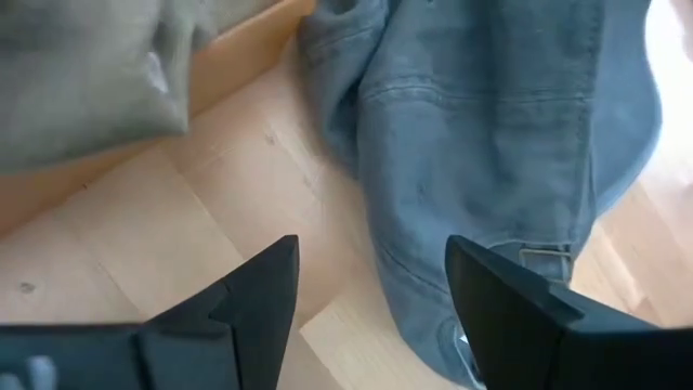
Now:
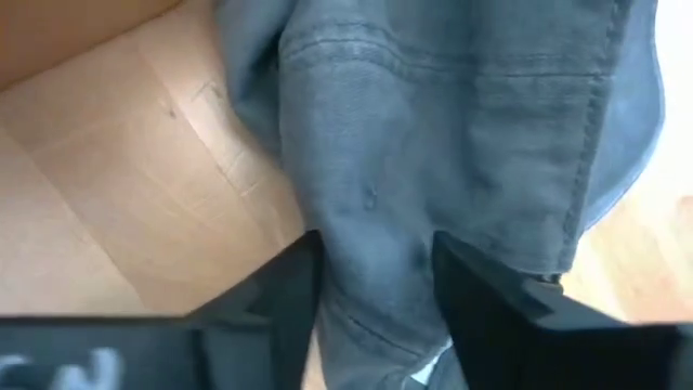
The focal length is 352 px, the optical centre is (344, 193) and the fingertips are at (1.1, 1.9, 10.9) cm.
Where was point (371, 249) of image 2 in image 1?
[424, 227]
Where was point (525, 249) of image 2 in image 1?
[542, 227]
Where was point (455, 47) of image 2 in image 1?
[480, 82]
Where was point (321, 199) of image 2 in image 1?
[386, 197]
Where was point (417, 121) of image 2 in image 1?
[455, 137]
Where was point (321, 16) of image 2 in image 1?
[389, 72]
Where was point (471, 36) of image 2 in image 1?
[491, 74]
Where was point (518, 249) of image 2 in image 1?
[537, 227]
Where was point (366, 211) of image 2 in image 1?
[420, 203]
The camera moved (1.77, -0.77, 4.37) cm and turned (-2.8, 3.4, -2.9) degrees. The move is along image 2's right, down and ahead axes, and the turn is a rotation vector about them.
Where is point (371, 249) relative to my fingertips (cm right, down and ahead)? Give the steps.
Same point in image 1: (424, 227)
Lens distortion: small
With the camera's turn undone = (424, 227) rotated by (2.8, -3.4, 2.9) degrees = (401, 213)
Parallax in y = 213 - 249 = -36 px
Pixels from centre = 213 - 193 = 20 px
Depth = (focal length * move down - pixels from centre * move ahead) / parallax = (352 * (-0.77) - 20 * 4.37) / (-36) = (-271.04 - 87.4) / (-36) = -358.44 / (-36) = 10.0 cm
Right of the camera = (x - centre x) * depth / focal length = (371 - 344) * 10.0 / 352 = 0.8 cm
Down from the camera = (y - centre y) * depth / focal length = (249 - 193) * 10.0 / 352 = 1.6 cm
From the fingertips = (right, down, depth) - fingertips = (0.8, 1.6, 10.0) - (1.1, 1.9, 10.9) = (-0.3, -0.3, -0.9) cm
If I closed now, would that point be between the fingertips? yes
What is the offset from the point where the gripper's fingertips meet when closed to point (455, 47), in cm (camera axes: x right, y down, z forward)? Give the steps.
Same point in image 1: (480, 82)
Lens distortion: small
With the camera's turn undone = (480, 82) rotated by (2.8, -3.4, 2.9) degrees = (464, 72)
Parallax in y = 72 - 47 = 25 px
Pixels from centre = 72 - 193 = -121 px
Depth = (focal length * move down - pixels from centre * move ahead) / parallax = (352 * (-0.77) - (-121) * 4.37) / 25 = (-271.04 - (-528.77)) / 25 = 257.73 / 25 = 10.3 cm
Right of the camera = (x - centre x) * depth / focal length = (455 - 344) * 10.3 / 352 = 3.2 cm
Down from the camera = (y - centre y) * depth / focal length = (47 - 193) * 10.3 / 352 = -4.3 cm
From the fingertips = (right, down, depth) - fingertips = (3.2, -4.3, 10.3) - (1.1, 1.9, 10.9) = (2.1, -6.2, -0.6) cm
If I closed now, would that point be between the fingertips? no
